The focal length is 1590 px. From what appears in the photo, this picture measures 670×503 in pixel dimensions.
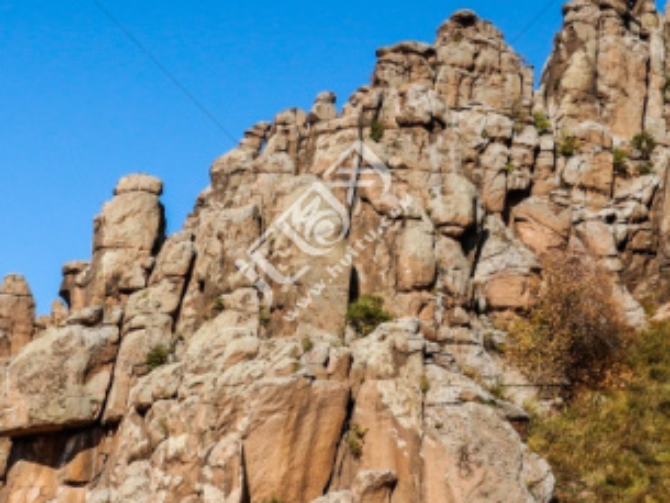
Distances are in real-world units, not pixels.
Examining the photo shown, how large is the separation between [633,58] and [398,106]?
51.8ft

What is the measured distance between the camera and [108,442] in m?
59.4

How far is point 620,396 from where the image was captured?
58911 mm

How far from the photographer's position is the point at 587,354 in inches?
2371

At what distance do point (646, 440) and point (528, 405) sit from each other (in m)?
4.79

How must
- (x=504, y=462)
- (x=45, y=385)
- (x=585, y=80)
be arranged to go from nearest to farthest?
(x=504, y=462)
(x=45, y=385)
(x=585, y=80)

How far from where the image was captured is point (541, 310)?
61.9m

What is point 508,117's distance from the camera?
2829 inches

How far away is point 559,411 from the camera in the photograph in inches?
2309

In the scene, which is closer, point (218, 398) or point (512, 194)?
point (218, 398)

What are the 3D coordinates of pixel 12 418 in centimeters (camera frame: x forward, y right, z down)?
(6031, -1223, 632)

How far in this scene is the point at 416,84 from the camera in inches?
2694

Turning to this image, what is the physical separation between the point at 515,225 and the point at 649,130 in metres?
9.93

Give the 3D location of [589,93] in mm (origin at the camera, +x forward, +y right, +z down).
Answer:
(74122, 11859, -7363)

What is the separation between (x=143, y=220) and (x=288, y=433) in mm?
23926

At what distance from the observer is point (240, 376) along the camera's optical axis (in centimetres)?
5060

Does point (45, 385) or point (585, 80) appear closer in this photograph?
point (45, 385)

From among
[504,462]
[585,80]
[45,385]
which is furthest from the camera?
[585,80]

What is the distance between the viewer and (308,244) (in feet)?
193

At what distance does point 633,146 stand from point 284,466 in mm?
30463

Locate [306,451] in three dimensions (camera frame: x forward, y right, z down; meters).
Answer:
(48.61, -0.87, 6.09)

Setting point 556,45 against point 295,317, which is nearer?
point 295,317

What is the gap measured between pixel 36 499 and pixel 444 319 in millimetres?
16922
